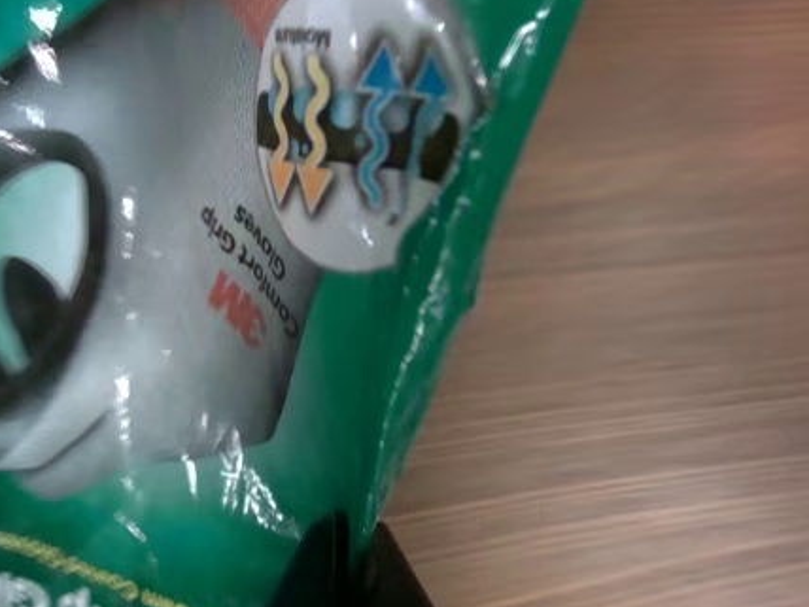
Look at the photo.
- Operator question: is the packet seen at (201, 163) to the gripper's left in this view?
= Yep.
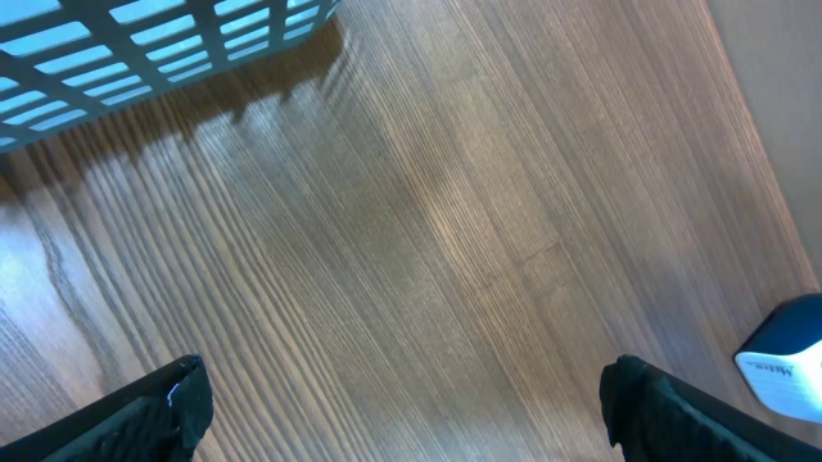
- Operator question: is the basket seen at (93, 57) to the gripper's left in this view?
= Yep.
